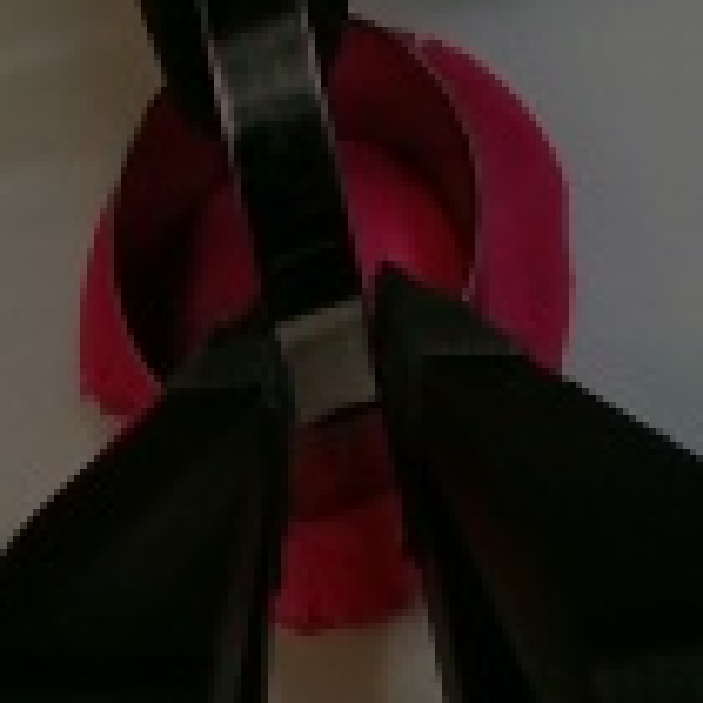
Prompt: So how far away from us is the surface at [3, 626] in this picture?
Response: about 0.077 m

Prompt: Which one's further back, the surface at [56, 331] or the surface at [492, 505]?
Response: the surface at [56, 331]

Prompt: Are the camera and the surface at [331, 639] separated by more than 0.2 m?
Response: no

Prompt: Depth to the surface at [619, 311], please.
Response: about 0.157 m

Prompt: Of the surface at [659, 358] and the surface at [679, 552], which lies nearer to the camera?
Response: the surface at [679, 552]

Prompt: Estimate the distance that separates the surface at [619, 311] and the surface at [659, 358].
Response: about 0.008 m

